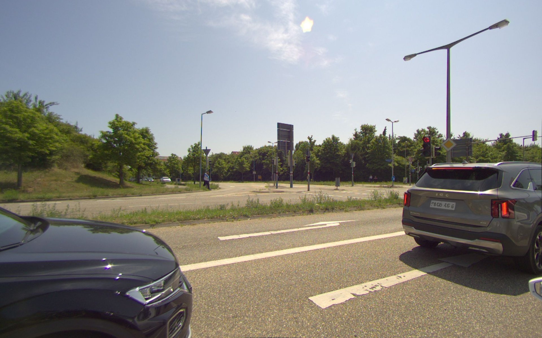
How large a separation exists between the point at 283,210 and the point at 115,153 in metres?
23.9

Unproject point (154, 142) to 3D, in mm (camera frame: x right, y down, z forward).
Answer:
(-16518, -3869, 38824)

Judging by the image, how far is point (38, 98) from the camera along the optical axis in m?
30.3

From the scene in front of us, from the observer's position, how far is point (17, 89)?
30216 mm

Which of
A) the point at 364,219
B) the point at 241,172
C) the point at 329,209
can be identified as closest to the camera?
the point at 364,219

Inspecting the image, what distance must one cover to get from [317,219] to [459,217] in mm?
4569

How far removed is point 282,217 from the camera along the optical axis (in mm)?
8828

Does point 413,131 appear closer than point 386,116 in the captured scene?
No

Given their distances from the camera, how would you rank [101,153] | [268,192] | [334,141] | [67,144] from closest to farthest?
1. [268,192]
2. [101,153]
3. [67,144]
4. [334,141]

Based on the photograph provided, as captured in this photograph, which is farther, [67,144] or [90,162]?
[90,162]

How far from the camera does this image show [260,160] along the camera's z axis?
66338 millimetres

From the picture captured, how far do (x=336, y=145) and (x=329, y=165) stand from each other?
4795 millimetres

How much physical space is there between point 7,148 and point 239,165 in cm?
5711

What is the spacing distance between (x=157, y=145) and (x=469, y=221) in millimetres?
40667

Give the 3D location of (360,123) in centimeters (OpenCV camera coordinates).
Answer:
(2160, -1131, 6893)

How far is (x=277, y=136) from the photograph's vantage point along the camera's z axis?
29.5m

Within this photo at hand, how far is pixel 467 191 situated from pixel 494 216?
47 centimetres

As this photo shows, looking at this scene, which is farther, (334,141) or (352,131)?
(352,131)

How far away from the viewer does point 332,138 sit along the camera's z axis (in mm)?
62086

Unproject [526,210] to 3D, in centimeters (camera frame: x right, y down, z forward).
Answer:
(377, 56, 413)

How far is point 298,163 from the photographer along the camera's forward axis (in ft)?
226

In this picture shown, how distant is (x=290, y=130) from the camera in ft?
100

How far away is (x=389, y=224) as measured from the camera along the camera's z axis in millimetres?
7986
